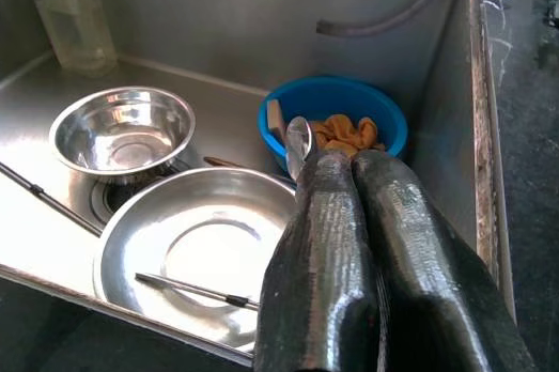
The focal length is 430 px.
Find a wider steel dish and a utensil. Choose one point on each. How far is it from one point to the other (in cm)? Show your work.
Wider steel dish: pixel (206, 227), depth: about 41.4 cm
Utensil: pixel (121, 134), depth: about 49.3 cm
Gap in the image plane: about 15.0 cm
Depth gap = 49.3 - 41.4 = 7.9 cm
Distance = sqrt(gap in the image plane^2 + depth gap^2) = sqrt(15.0^2 + 7.9^2) = 17.0 cm
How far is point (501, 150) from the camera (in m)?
0.182
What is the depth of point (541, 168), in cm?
17.3
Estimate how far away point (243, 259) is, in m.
0.395
